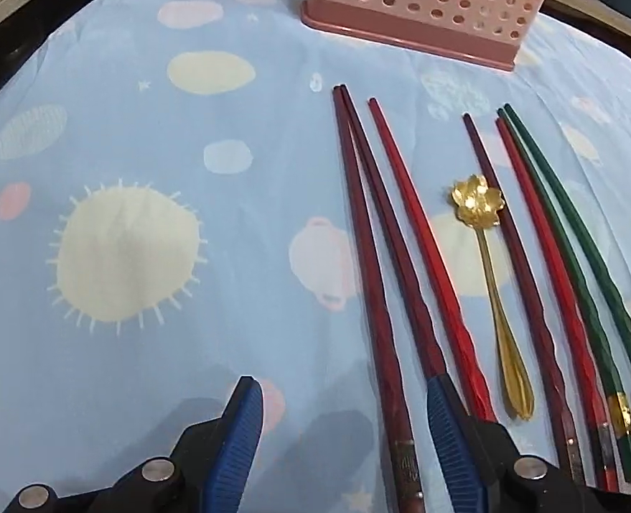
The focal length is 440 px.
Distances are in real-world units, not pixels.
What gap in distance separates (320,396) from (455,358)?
53 millimetres

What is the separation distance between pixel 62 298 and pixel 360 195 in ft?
0.433

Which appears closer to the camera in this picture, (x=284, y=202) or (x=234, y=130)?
(x=284, y=202)

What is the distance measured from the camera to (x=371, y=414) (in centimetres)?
13.9

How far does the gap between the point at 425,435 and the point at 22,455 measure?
13.5 centimetres

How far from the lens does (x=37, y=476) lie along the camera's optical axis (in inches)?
4.16

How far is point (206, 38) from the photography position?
263mm

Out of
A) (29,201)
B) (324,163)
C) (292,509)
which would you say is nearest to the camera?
(292,509)

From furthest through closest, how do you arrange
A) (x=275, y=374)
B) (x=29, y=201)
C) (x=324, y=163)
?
(x=324, y=163), (x=29, y=201), (x=275, y=374)

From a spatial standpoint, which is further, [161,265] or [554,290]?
[554,290]

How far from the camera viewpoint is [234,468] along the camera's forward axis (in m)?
0.090

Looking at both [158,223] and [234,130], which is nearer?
[158,223]

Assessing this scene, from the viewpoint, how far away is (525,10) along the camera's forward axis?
11.15 inches

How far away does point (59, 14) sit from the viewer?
303mm

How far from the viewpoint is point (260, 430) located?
12.0 centimetres

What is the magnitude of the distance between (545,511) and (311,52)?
280 mm

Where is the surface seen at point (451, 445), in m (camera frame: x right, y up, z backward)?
(0.032, -0.044, -0.094)

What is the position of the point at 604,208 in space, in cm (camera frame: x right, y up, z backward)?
(17.7, 3.1, -22.9)

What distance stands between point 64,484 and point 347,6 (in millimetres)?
322

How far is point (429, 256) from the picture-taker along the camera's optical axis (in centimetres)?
18.1

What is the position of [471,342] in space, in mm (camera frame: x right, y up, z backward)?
(58, -32, -157)

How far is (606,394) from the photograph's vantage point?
15.2cm

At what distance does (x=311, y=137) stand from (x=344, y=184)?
0.114 feet
